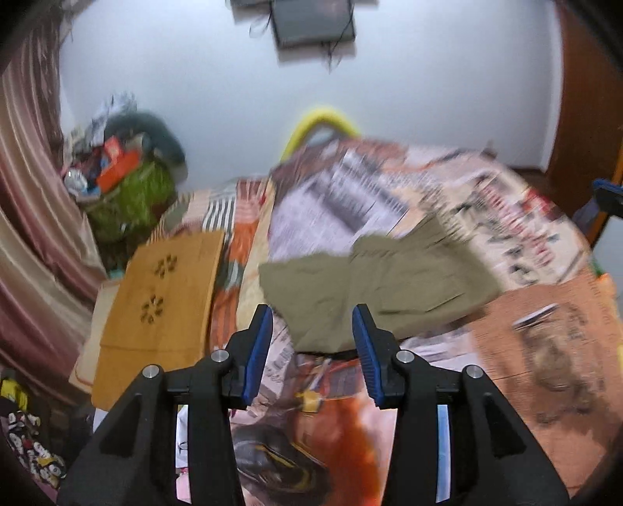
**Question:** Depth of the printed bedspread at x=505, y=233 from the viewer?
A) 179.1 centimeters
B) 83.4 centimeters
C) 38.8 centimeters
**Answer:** C)

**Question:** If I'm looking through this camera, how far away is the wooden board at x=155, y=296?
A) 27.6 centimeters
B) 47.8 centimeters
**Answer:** B)

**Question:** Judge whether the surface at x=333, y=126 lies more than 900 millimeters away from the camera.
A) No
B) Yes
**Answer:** B)

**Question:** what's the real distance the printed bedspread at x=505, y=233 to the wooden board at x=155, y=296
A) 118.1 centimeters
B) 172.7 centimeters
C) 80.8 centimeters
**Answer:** C)

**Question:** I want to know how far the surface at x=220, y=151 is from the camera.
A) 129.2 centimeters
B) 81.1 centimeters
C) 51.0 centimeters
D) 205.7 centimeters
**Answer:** A)

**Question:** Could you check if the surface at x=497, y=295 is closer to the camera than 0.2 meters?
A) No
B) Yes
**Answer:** A)

